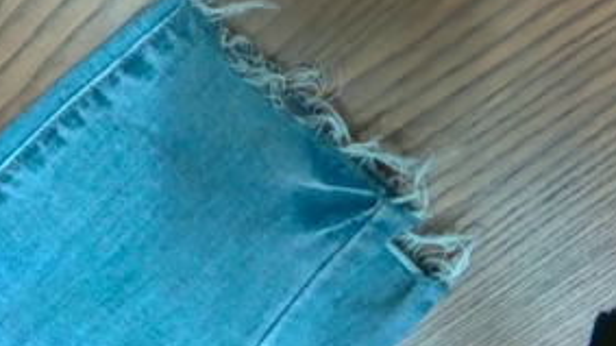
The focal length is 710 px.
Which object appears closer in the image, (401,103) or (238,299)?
(401,103)

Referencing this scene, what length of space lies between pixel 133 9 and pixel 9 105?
6.5cm

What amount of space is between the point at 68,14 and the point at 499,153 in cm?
17.6

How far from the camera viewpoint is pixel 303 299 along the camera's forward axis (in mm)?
302

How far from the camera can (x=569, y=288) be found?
30.8cm

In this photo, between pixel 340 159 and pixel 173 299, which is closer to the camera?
pixel 340 159

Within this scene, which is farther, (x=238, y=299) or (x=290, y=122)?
(x=238, y=299)

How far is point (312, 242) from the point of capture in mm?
293

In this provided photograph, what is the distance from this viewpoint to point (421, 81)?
0.273 m

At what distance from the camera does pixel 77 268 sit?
0.970ft

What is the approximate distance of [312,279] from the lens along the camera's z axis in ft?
0.980

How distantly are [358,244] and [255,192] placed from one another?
4.7 cm

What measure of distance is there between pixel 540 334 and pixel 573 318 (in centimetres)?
1.5

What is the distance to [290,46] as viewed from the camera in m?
0.266

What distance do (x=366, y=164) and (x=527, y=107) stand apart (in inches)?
2.58

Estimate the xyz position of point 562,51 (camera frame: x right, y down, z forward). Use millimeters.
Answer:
(96, -46, 270)

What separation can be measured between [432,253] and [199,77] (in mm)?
120

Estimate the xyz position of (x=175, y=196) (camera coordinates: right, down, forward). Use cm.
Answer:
(-5.4, 0.9, 28.5)

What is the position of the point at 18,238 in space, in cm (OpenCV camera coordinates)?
(-12.0, 2.7, 28.9)

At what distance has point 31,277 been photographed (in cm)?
29.7

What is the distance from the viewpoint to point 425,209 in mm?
293
